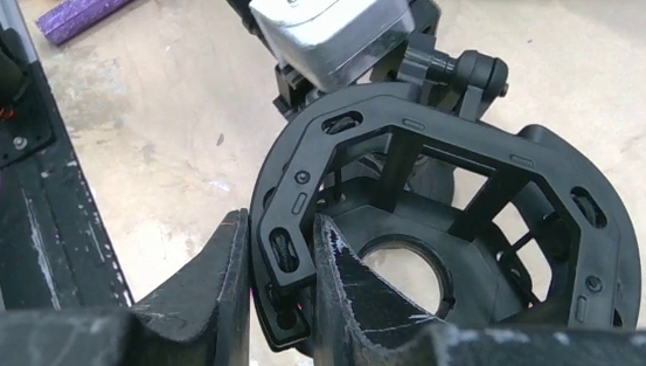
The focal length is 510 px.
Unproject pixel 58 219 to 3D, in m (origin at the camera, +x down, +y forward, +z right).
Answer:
(0.037, 0.491, -0.265)

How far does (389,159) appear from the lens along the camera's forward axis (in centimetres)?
15.7

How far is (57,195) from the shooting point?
0.503 m

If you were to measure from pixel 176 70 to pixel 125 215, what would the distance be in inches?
6.81

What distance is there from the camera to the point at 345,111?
0.464 feet

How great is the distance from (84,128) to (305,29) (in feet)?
1.473

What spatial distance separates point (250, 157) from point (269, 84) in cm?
8.5

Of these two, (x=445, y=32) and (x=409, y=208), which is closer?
(x=409, y=208)

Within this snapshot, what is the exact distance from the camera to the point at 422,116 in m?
0.144

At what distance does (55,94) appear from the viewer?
565 millimetres

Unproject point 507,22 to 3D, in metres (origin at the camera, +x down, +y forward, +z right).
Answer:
(-0.161, 0.516, 0.185)

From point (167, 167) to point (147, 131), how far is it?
53mm

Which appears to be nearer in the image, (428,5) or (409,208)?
(409,208)

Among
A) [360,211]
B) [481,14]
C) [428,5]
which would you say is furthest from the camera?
[481,14]

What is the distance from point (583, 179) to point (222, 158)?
1.294 feet

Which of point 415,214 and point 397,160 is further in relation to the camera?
point 415,214

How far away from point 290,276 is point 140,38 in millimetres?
537

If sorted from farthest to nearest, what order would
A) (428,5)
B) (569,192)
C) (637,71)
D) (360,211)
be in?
(637,71) > (428,5) > (360,211) > (569,192)

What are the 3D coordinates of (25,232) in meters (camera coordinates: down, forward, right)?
(0.049, 0.487, -0.298)

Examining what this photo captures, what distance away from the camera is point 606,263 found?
0.133m

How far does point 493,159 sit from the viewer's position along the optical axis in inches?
5.62

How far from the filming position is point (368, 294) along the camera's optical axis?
0.093 m

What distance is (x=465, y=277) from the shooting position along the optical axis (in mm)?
173
